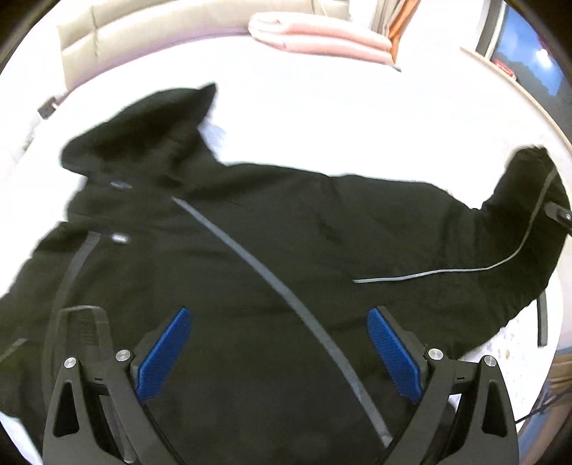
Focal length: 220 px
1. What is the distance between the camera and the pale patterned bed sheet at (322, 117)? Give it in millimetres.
~345 mm
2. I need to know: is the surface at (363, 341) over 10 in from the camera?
No
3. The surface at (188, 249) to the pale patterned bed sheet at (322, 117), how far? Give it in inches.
~12.6 in
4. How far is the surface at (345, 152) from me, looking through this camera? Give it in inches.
~11.8 in
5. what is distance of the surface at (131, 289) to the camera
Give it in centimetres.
~16.6 cm
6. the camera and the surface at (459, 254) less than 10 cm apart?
No
